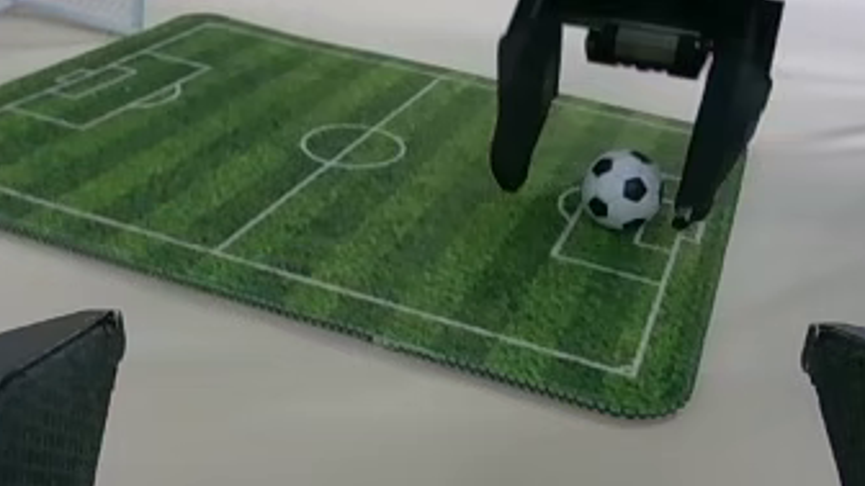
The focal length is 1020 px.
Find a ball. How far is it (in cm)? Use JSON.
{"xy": [626, 181], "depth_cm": 27.2}
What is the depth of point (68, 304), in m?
0.220
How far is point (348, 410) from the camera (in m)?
0.197
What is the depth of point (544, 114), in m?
0.287
